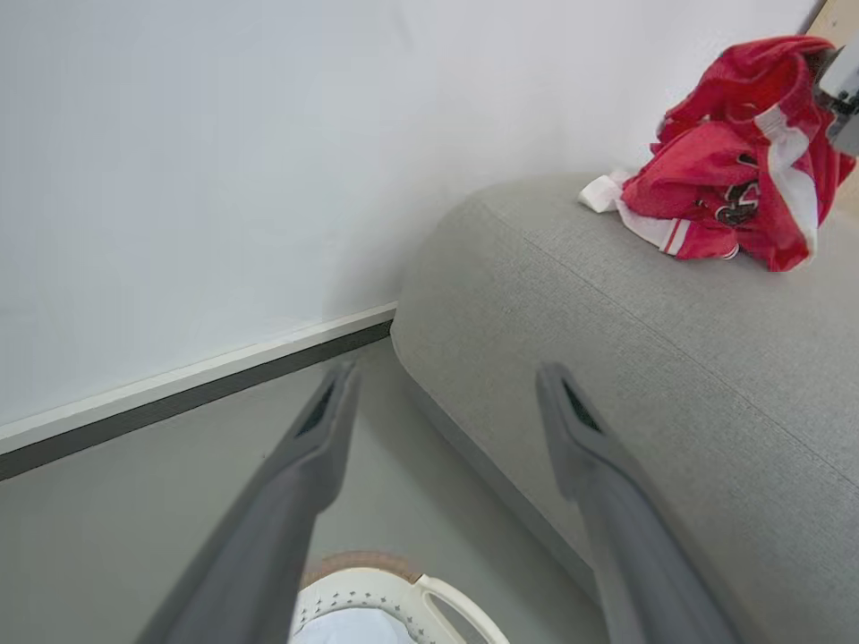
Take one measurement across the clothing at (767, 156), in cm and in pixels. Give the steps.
Physical size ≈ 15.6 cm
Opposite edges: (669, 111), (837, 188)
Apparent size = √((837 − 669)² + (188 − 111)²) = 185 px
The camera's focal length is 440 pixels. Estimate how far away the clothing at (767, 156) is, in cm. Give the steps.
Distance from the camera = focal length × physical size ÷ apparent size = 440 × 15.6 ÷ 185 = 37.1 cm
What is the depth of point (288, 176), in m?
0.446
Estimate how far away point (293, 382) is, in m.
0.631
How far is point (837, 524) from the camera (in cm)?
29.1
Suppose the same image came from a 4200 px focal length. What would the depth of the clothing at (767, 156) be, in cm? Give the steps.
Distance from the camera = focal length × physical size ÷ apparent size = 4200 × 15.6 ÷ 185 = 354.2 cm
